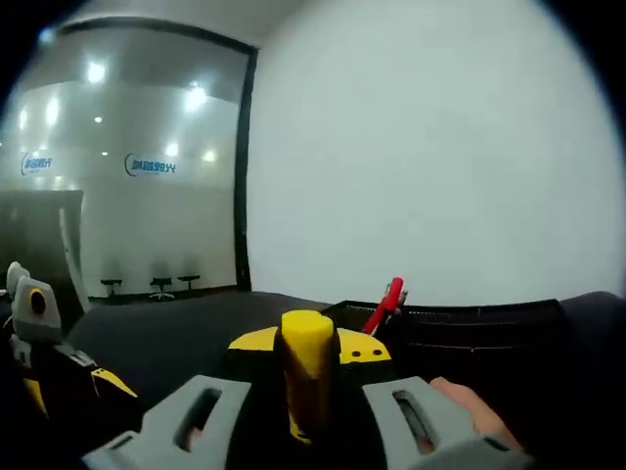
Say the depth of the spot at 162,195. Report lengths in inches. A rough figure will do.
27

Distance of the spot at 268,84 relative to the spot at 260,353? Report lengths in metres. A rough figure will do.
1.15

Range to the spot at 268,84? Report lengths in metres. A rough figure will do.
0.86

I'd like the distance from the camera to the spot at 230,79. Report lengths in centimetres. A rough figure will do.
91

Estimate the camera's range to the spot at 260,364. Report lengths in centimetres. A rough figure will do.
7

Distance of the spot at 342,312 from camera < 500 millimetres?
yes

